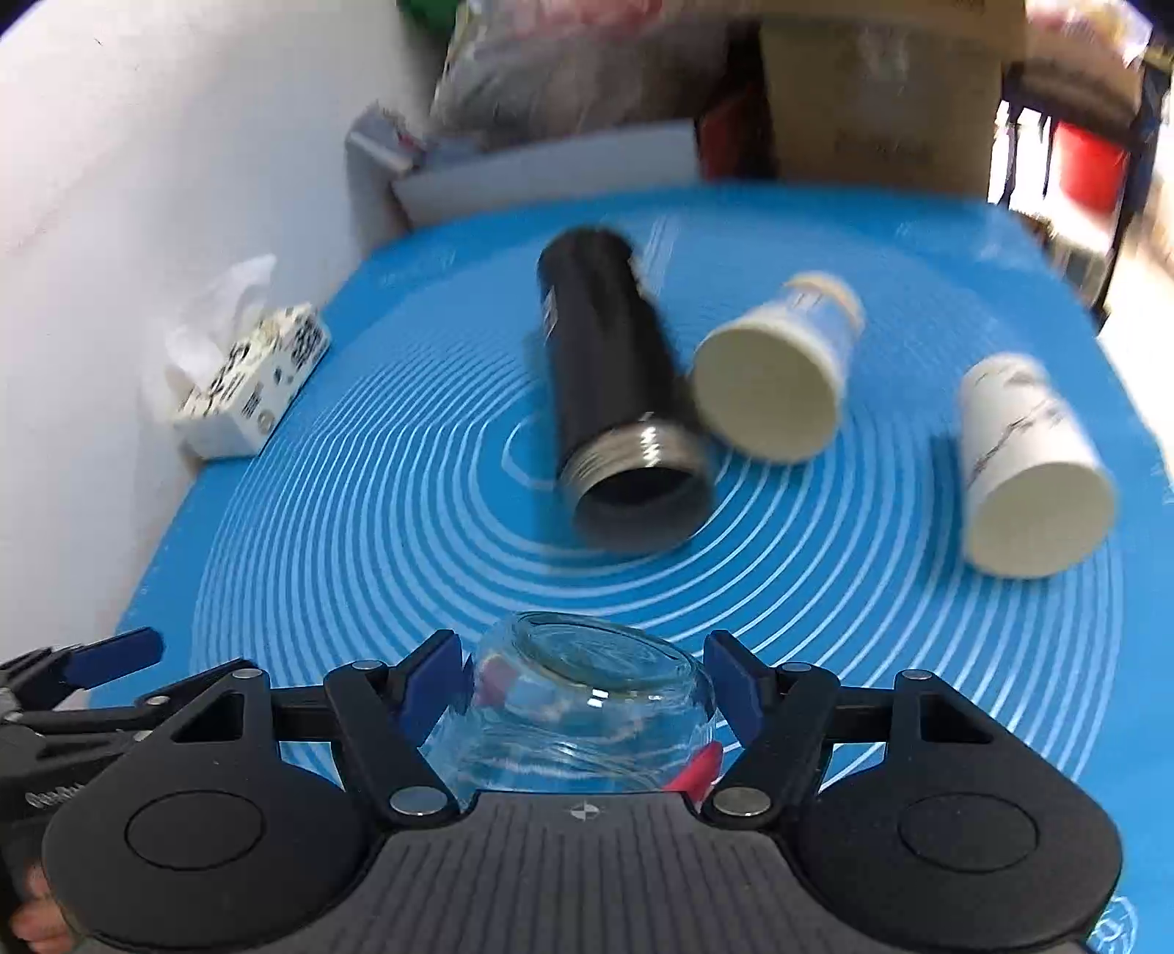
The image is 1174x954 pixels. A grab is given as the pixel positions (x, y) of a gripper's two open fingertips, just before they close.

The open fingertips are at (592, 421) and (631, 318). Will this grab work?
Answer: No

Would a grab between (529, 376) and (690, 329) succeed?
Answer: Yes

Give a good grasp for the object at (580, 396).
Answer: [[533, 358], [691, 338]]

